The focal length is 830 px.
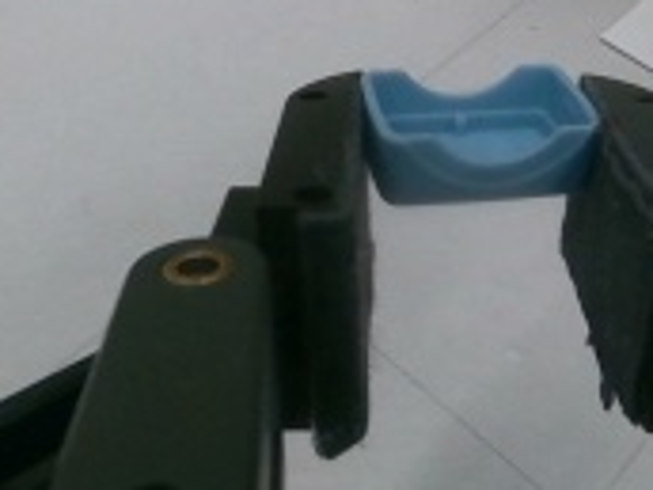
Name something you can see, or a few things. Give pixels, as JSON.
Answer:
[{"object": "small blue cap", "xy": [480, 131]}]

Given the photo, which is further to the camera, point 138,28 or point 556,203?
point 138,28

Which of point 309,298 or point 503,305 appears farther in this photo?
point 503,305

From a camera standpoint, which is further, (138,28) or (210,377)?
(138,28)

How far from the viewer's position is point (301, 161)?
89mm

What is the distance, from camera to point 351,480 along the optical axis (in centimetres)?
15.0

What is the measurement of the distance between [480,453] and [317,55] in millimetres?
109

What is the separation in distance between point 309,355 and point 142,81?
0.14 metres

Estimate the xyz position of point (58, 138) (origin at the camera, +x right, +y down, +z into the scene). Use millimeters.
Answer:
(-62, -25, 198)

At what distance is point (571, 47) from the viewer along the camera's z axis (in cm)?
20.6

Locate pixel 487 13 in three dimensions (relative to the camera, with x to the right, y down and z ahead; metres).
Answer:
(0.043, -0.062, 0.214)

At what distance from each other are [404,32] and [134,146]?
0.242 ft

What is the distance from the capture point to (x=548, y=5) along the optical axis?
0.21 meters

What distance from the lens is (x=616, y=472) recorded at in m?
0.15

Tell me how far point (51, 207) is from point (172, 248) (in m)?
0.12

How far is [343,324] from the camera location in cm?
8.3

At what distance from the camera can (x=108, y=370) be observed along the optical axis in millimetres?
68

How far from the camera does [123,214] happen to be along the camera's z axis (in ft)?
0.61
